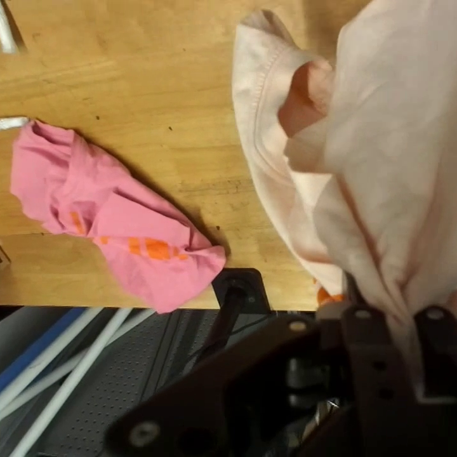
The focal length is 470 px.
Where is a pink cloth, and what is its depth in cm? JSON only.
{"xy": [127, 218], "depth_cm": 59.2}
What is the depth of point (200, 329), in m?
1.496
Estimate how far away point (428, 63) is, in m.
0.185
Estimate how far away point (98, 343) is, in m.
1.297
